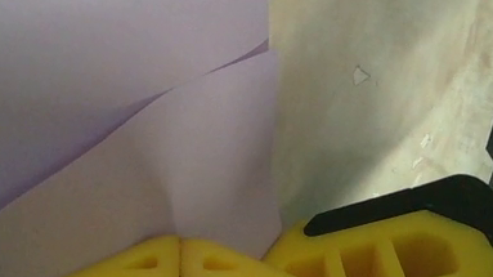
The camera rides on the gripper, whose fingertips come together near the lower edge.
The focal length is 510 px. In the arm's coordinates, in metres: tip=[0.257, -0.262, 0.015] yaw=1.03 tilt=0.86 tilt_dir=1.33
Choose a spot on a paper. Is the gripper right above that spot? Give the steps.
Paper: at (182, 170)
Spot straight below the gripper: (166, 256)
Offset right in the picture ≈ 0.003 m
Offset up in the picture ≈ 0.016 m
Picture right, in the arm's axes = (cos(yaw), sin(yaw)) = (cos(1.03), sin(1.03)) = (0.515, 0.857)
Picture up, in the arm's axes = (-sin(yaw), cos(yaw)) = (-0.857, 0.515)
Move = offset right × picture right + offset up × picture up = 0.003 × (0.515, 0.857) + 0.016 × (-0.857, 0.515) = (-0.012, 0.011) m
New position = tip + move = (0.257, -0.262) + (-0.012, 0.011) = (0.245, -0.251) m
Distance to move = √((-0.012)² + 0.011²) = 0.016 m
Lined up (within 0.02 m)? 0.016 < 0.02, so yes
